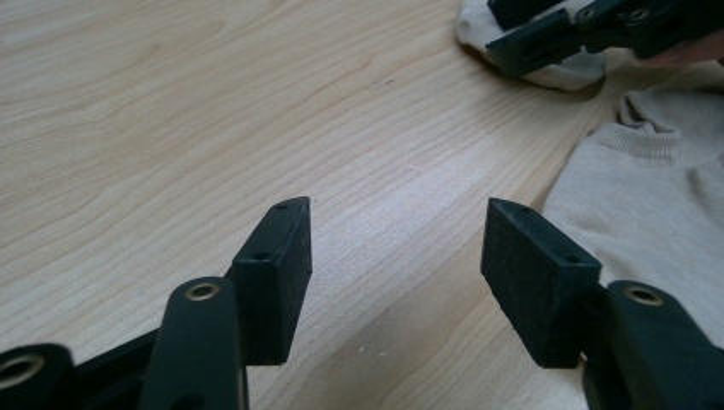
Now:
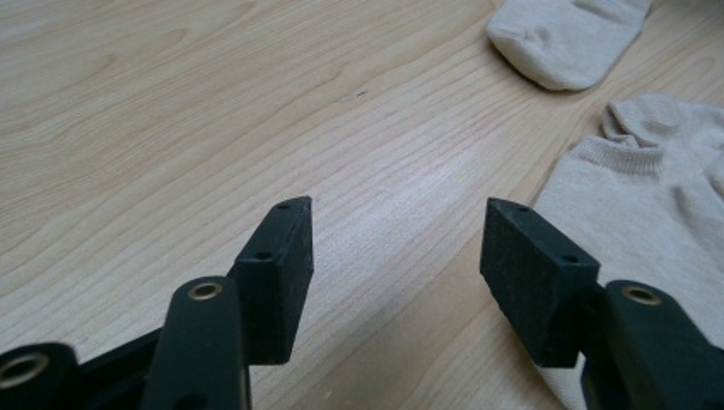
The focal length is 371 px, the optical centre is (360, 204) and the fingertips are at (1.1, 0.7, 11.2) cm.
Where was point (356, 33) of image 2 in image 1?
[383, 26]
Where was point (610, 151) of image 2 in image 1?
[627, 136]
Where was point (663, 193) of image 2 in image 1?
[678, 176]
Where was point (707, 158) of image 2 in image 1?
[721, 144]
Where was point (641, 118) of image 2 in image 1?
[657, 106]
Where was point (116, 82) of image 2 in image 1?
[161, 68]
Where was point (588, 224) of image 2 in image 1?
[606, 202]
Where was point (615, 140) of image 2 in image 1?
[632, 127]
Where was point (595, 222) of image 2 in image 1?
[612, 200]
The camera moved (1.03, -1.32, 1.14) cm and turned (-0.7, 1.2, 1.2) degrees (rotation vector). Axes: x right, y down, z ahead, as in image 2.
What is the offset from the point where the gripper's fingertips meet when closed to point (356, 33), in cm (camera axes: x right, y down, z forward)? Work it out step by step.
Match in image 1: (383, 26)
Lens distortion: small
Corrected for the turn = (383, 26) rotated by (0.7, -1.2, -1.2) degrees = (372, 20)
Shift in x = 372 − 356 = 16 px
Pixels from centre = 372 − 360 = 12 px
Depth = (focal length × move right − pixels from centre × move ahead) / shift = (371 × 1.03 − 12 × 1.14) / 16 = (382.13 − 13.68) / 16 = 368.45 / 16 = 23.0 cm
Right of the camera = (x − centre x) × depth / focal length = (356 − 360) × 23.0 / 371 = -0.2 cm
Down from the camera = (y − centre y) × depth / focal length = (33 − 204) × 23.0 / 371 = -10.6 cm
From the fingertips = (right, down, depth) − fingertips = (-0.2, -10.6, 23.0) − (1.1, 0.7, 11.2) = (-1.3, -11.3, 11.8) cm
Would closing now pinch that exact spot? no
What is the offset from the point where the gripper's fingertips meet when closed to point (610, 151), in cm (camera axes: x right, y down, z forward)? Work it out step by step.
Match in image 1: (627, 136)
Lens distortion: small
Corrected for the turn = (627, 136) rotated by (0.7, -1.2, -1.2) degrees = (614, 127)
Shift in y = 127 − 151 = -24 px
Pixels from centre = 127 − 204 = -77 px
Depth = (focal length × move down − pixels from centre × move ahead) / shift = (371 × (-1.32) − (-77) × 1.14) / (-24) = (-489.72 − (-87.78)) / (-24) = -401.94 / (-24) = 16.7 cm
Right of the camera ≈ 11.4 cm
Down from the camera ≈ -2.4 cm
From the fingertips = (right, down, depth) − fingertips = (11.4, -2.4, 16.7) − (1.1, 0.7, 11.2) = (10.3, -3.1, 5.5) cm
Would closing now pinch that exact spot? no
